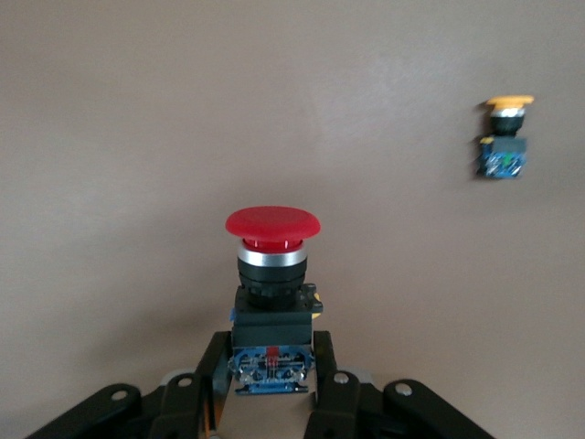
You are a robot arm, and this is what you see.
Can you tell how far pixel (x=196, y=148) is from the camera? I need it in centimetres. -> 38.7 centimetres
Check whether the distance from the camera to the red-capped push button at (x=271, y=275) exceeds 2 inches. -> yes
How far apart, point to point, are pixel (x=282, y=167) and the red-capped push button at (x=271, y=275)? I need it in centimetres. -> 25.6 centimetres
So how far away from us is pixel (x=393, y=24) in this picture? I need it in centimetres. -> 35.0 centimetres
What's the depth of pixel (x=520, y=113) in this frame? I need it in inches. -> 13.2 inches
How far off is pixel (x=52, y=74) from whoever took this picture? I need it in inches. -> 14.9 inches
